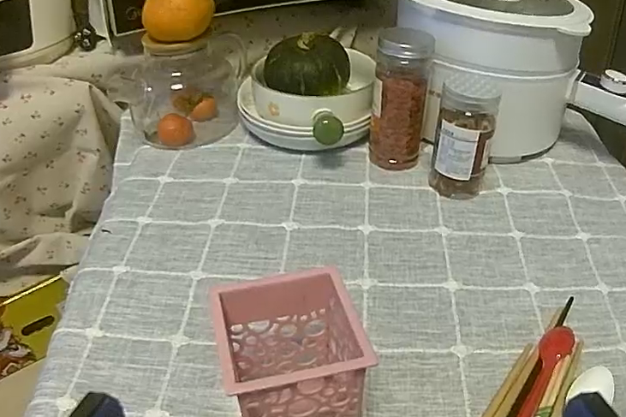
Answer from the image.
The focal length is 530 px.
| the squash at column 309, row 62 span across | 9.7 cm |
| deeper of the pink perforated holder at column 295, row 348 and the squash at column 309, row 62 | the squash |
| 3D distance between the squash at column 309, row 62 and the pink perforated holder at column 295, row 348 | 34.7 cm |
